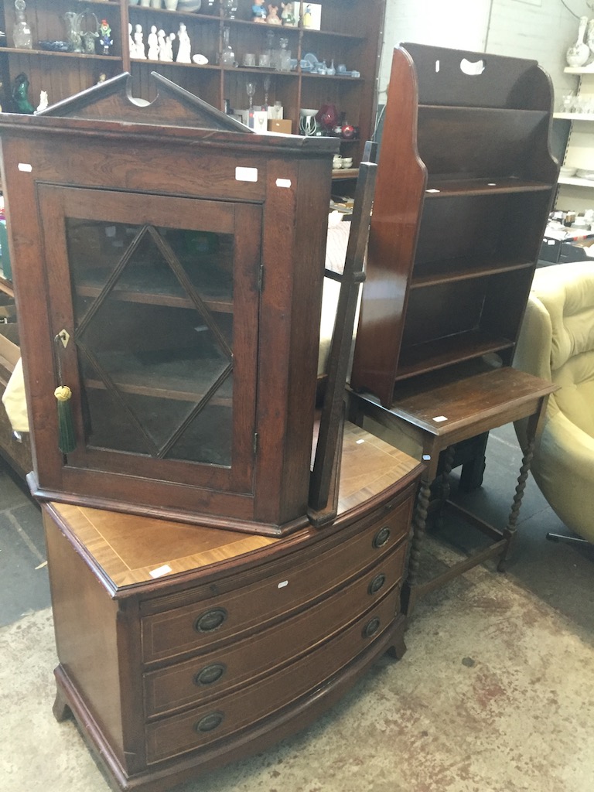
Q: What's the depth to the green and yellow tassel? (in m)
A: about 1.70 m
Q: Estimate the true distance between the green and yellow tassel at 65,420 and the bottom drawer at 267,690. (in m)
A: about 0.70 m
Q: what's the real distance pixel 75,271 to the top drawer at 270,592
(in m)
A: about 0.71 m
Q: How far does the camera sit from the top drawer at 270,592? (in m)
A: about 1.80 m
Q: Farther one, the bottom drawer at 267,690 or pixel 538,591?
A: pixel 538,591
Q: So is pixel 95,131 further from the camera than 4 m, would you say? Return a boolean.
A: false
